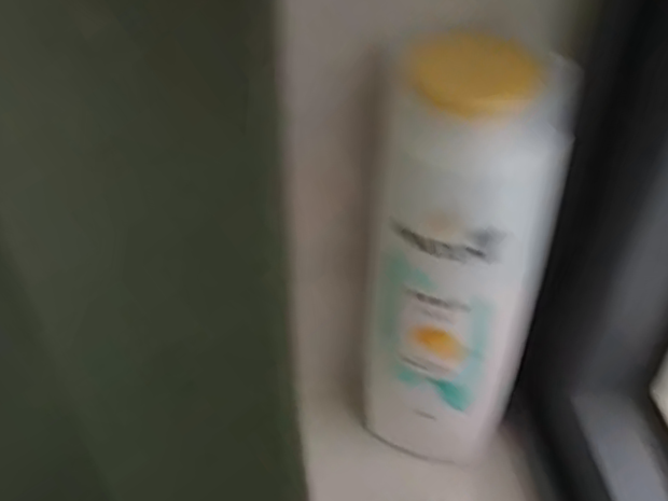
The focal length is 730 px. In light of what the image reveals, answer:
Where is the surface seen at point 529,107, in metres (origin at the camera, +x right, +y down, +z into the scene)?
(0.063, -0.046, 0.233)

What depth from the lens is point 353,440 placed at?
0.379 metres

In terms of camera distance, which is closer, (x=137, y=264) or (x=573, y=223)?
(x=573, y=223)

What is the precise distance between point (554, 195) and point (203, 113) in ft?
2.936

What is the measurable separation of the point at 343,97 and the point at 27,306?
97.9cm

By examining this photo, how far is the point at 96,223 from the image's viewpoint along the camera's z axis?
3.600 feet

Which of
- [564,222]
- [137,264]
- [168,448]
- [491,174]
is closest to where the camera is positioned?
[491,174]

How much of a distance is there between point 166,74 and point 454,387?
31.63 inches

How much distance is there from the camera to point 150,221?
1160 millimetres

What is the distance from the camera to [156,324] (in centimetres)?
127.5

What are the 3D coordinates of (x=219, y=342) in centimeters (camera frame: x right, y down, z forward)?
(-20.9, 16.7, 133.9)

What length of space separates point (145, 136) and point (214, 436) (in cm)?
61.5

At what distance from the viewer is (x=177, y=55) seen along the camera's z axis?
99.3cm

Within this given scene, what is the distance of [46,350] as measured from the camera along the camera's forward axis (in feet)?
3.874

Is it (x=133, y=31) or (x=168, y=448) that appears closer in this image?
(x=133, y=31)

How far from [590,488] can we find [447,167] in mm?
183

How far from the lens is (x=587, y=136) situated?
0.890 feet

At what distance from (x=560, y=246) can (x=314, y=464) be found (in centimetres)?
16.4

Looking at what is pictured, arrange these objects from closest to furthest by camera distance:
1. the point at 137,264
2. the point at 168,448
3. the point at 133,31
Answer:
1. the point at 133,31
2. the point at 137,264
3. the point at 168,448

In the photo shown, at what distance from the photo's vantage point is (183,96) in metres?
1.058

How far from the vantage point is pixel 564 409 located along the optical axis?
0.344 metres

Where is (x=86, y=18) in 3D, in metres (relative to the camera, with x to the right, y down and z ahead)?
(-0.294, -0.275, 0.872)

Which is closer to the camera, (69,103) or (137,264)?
(69,103)
